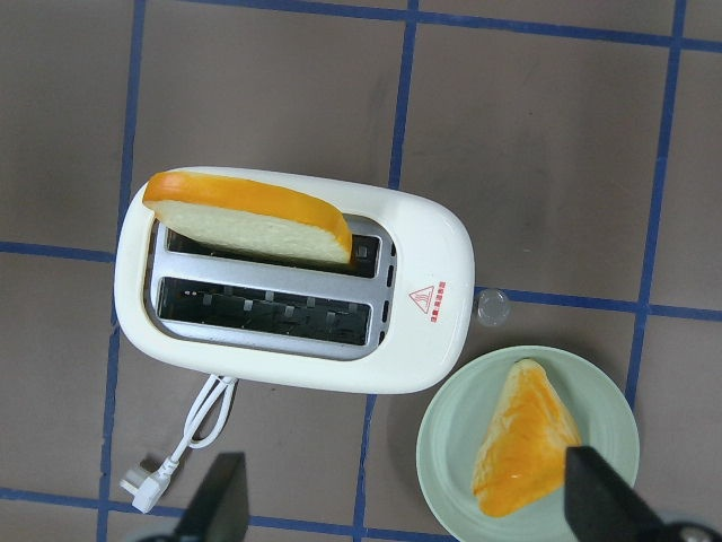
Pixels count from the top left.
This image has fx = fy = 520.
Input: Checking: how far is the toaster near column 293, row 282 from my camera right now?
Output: 32.2 centimetres
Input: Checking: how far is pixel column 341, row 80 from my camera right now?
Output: 47.1 centimetres
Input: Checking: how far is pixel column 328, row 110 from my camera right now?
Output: 47.2 centimetres
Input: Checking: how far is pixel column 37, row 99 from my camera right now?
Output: 47.3 centimetres
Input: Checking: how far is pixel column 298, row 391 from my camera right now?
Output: 49.0 centimetres
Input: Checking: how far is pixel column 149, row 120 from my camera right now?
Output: 47.4 centimetres
